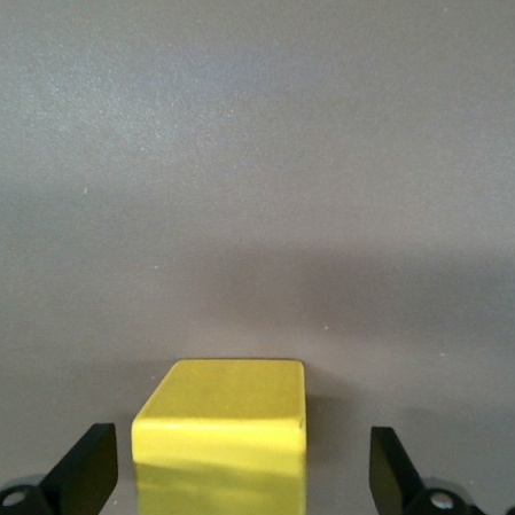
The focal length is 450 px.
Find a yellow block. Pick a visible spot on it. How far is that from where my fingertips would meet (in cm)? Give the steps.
Where the fingertips would meet: at (247, 438), depth: about 16.4 cm
Yellow block: at (219, 444), depth: about 12.3 cm
Ahead = object depth - fingertip depth = 12.3 - 16.4 = -4.1 cm
Right of the fingertips: about -0.5 cm
Down from the fingertips: about -1.3 cm
Distance = sqrt(ahead^2 + right^2 + down^2) = sqrt((-4.1)^2 + (-0.5)^2 + (-1.3)^2) = 4.3 cm
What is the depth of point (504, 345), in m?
0.165
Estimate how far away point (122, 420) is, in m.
0.176
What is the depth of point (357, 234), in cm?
16.0
